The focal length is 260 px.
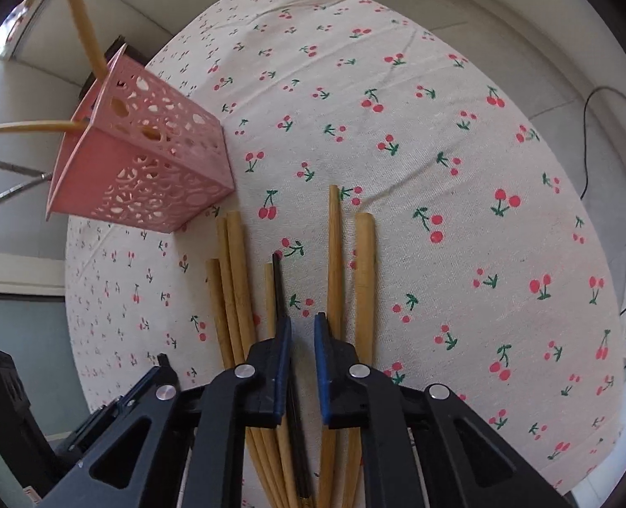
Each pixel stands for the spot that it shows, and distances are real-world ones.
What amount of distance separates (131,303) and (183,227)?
3.88 inches

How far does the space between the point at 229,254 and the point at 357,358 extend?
0.095 m

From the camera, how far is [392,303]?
113 mm

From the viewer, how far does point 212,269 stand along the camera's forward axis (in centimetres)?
14.6

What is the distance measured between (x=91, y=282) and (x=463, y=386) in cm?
38.1

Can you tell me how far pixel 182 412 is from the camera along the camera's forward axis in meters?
0.058

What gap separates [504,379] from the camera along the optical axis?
0.086 metres

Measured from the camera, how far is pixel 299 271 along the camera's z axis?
0.131 m

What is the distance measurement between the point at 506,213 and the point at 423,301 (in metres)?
0.061

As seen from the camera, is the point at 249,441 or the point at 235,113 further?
the point at 235,113

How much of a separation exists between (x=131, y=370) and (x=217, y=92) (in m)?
0.268

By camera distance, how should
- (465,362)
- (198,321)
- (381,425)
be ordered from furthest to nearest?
(198,321) → (465,362) → (381,425)

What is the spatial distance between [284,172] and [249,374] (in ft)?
0.357

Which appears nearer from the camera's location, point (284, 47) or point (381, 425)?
point (381, 425)

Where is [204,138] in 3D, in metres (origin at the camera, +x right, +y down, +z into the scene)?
(-0.066, -0.072, 0.137)

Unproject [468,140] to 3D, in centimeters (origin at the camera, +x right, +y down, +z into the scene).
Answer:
(8.0, -5.9, 10.5)

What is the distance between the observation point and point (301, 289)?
13.0cm

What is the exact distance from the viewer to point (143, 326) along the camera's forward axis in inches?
7.03

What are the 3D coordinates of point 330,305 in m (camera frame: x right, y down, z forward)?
(0.009, 0.024, 0.120)

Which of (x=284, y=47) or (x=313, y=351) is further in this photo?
(x=284, y=47)

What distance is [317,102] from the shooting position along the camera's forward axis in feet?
0.454

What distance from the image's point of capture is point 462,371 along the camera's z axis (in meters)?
0.096

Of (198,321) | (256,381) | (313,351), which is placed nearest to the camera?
(256,381)
